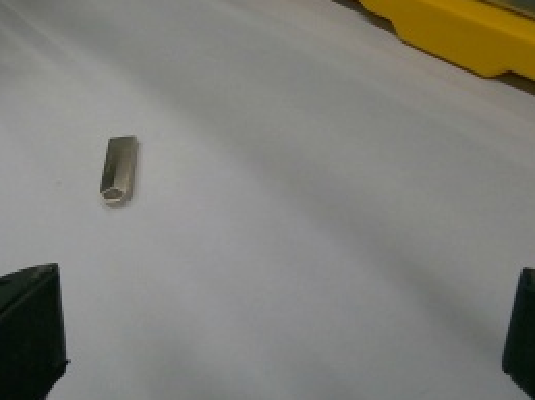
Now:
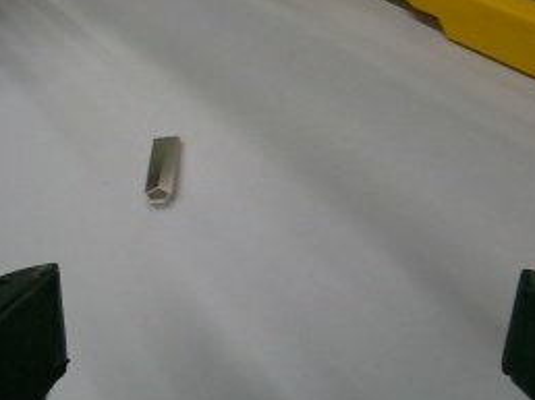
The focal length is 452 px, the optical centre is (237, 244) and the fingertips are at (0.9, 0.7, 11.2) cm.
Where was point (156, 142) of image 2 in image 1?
[111, 142]
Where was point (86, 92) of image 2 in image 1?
[41, 93]
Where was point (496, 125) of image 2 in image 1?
[449, 122]
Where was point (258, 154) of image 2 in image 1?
[216, 153]
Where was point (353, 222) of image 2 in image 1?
[317, 221]
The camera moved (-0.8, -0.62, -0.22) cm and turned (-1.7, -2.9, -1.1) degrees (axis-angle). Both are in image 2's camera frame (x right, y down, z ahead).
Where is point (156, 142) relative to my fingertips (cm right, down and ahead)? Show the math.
Match in image 1: (111, 142)
Lens distortion: small
Without the rotation = (111, 142) rotated by (1.7, 2.9, 1.1) degrees = (137, 127)
Shift in x = 137 - 156 = -19 px
Pixels from centre = 137 - 237 = -100 px
Depth = (focal length × move right - pixels from centre × move ahead) / shift = (452 × (-0.8) - (-100) × (-0.22)) / (-19) = (-361.6 - 22) / (-19) = -383.6 / (-19) = 20.2 cm
Right of the camera = (x - centre x) × depth / focal length = (156 - 237) × 20.2 / 452 = -3.6 cm
Down from the camera = (y - centre y) × depth / focal length = (142 - 244) × 20.2 / 452 = -4.6 cm
From the fingertips = (right, down, depth) - fingertips = (-3.6, -4.6, 20.2) - (0.9, 0.7, 11.2) = (-4.5, -5.3, 9.0) cm
Would closing now pinch that exact spot? no
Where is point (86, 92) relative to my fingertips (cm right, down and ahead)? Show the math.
Match in image 1: (41, 93)
Lens distortion: small
Without the rotation = (41, 93) rotated by (1.7, 2.9, 1.1) degrees = (69, 78)
Shift in x = 69 - 86 = -17 px
Pixels from centre = 69 - 237 = -168 px
Depth = (focal length × move right - pixels from centre × move ahead) / shift = (452 × (-0.8) - (-168) × (-0.22)) / (-17) = (-361.6 - 36.96) / (-17) = -398.56 / (-17) = 23.4 cm
Right of the camera = (x - centre x) × depth / focal length = (86 - 237) × 23.4 / 452 = -7.8 cm
Down from the camera = (y - centre y) × depth / focal length = (92 - 244) × 23.4 / 452 = -7.9 cm
From the fingertips = (right, down, depth) - fingertips = (-7.8, -7.9, 23.4) - (0.9, 0.7, 11.2) = (-8.7, -8.6, 12.2) cm
Would closing now pinch that exact spot? no
